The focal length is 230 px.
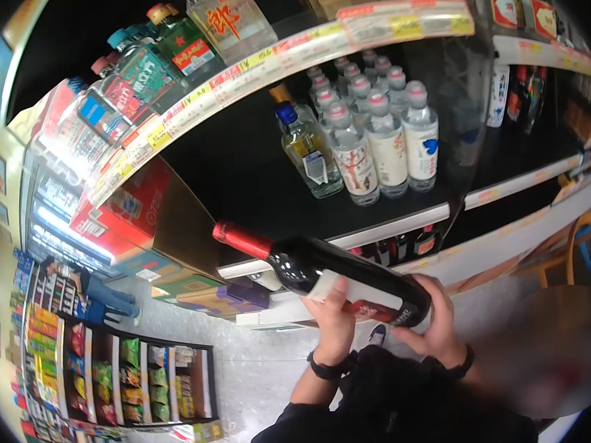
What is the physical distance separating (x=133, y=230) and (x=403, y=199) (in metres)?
0.561

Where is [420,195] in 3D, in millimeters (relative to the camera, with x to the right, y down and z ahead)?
(277, -59, 448)

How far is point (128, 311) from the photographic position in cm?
241.2

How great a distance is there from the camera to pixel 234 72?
0.158 m

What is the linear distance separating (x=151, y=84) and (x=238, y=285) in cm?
56.9

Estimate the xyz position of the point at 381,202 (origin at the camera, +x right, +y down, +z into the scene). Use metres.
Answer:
(0.189, -0.041, 0.470)

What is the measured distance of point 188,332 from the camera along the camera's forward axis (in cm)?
190.2

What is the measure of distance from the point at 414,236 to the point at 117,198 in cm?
68.5

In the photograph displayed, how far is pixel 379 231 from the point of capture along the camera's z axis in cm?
41.1

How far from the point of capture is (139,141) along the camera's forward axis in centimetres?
19.6

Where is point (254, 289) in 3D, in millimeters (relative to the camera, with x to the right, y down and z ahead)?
(-133, 219, 702)

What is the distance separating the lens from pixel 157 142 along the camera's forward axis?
0.199 m

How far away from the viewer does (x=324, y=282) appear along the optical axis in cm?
23.8

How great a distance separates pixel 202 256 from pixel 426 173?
1.756 ft

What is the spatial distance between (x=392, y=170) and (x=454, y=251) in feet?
1.450

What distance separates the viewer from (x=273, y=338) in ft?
5.160

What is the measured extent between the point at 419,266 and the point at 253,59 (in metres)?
0.707

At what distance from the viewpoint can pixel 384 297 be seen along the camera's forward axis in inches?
9.59
